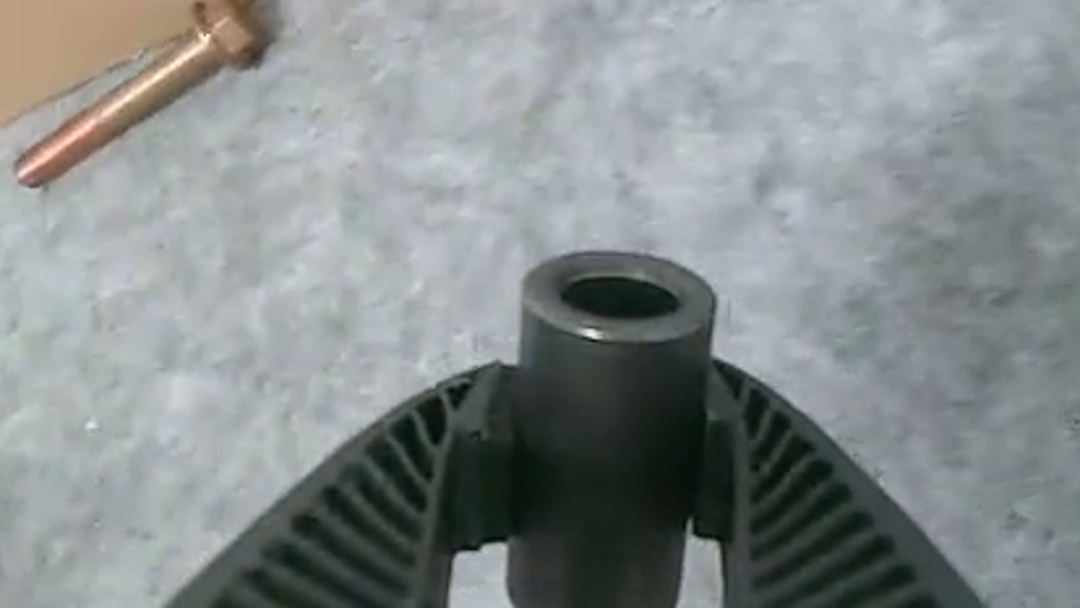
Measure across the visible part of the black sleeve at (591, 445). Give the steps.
Real span ≈ 1.8 cm
Endpoints: (525, 441), (702, 454)
Apparent span = √((702 - 525)² + (454 - 441)²) = 177 px
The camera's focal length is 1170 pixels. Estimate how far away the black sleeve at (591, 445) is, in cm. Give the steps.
Depth = focal length · real span / apparent span = 1170 · 1.8 / 177 = 11.9 cm
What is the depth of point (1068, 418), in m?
0.21
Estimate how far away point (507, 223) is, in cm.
26.4
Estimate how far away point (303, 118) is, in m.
0.29
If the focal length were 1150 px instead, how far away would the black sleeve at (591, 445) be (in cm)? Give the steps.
Depth = focal length · real span / apparent span = 1150 · 1.8 / 177 = 11.7 cm
